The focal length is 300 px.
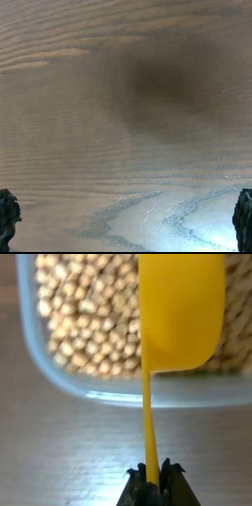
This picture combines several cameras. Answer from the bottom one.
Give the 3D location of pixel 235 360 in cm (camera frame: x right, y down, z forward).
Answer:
(5.9, -1.1, 15.6)

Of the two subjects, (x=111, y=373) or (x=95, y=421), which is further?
(x=95, y=421)

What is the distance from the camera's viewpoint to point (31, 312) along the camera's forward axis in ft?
0.484

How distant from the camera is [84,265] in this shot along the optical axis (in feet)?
0.483

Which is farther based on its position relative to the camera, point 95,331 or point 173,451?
point 173,451

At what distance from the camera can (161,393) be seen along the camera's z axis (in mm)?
144

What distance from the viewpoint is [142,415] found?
0.219m

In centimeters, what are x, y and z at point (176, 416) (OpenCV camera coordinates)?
(3.8, 2.7, 21.4)

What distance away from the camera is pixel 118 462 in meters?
0.227

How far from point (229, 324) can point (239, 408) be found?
74 millimetres

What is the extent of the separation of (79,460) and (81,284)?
0.139 metres

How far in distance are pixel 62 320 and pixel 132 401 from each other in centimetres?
5.3

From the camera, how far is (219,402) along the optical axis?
0.141m

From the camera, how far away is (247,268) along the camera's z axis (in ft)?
0.509

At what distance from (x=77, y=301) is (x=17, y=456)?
0.150m

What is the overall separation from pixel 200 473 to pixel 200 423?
1.52 inches

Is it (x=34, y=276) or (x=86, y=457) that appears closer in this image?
(x=34, y=276)

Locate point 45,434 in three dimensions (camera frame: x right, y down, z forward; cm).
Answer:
(-6.3, 4.3, 23.5)

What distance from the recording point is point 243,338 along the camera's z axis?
15.7 centimetres

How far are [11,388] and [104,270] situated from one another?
131 millimetres

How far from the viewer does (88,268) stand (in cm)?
14.7
